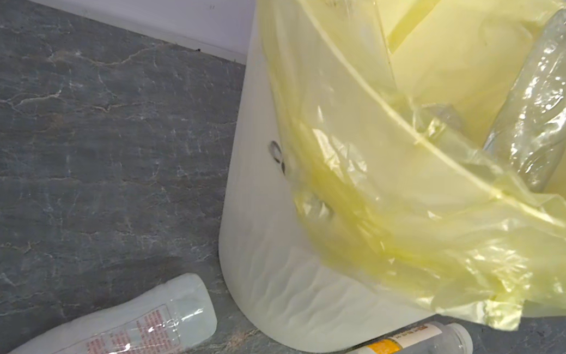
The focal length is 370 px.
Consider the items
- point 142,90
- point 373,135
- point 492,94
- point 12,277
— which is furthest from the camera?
point 142,90

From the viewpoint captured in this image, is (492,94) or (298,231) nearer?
(298,231)

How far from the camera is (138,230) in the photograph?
39.3 cm

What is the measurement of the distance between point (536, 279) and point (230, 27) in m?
0.52

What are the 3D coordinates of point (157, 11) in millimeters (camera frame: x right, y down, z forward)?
(-160, -206, 548)

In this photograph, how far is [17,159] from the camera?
0.40 meters

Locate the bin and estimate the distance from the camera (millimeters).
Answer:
(272, 276), 275 millimeters

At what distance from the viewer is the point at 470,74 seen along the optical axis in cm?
33.4

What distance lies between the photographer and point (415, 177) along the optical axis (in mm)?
131

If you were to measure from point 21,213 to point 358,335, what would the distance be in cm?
31.6

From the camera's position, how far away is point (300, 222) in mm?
193

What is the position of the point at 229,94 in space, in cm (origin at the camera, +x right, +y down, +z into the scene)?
(-6.5, -10.2, 52.5)

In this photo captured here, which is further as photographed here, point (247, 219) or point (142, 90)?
point (142, 90)

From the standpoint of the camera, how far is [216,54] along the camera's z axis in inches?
21.93

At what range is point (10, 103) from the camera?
0.43 meters

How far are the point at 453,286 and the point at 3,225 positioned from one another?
0.38 metres

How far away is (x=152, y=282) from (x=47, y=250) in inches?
3.51

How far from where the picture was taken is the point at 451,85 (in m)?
0.35
